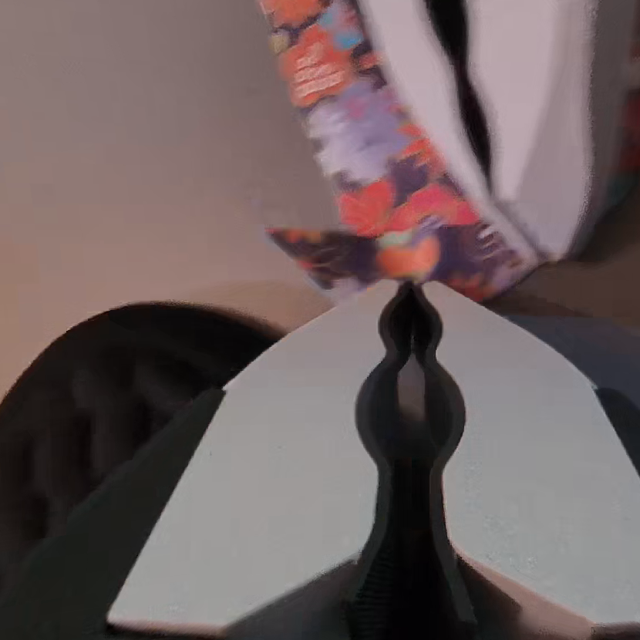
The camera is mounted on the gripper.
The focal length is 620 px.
A string stretched from the paper located at column 356, row 126 to pixel column 342, row 331 would measure 2.7 inches.
Between the paper located at column 356, row 126 and pixel column 130, row 511, the one that comes first in depth is pixel column 130, row 511.
Measured from the camera, the closer of pixel column 424, row 550 and pixel column 43, row 32 is pixel column 424, row 550.
The estimated depth of pixel column 342, row 331 from the camera is 4.3 inches.
Measured in 3D, the distance from pixel column 43, row 32 to pixel column 424, row 550 is 7.0 inches.
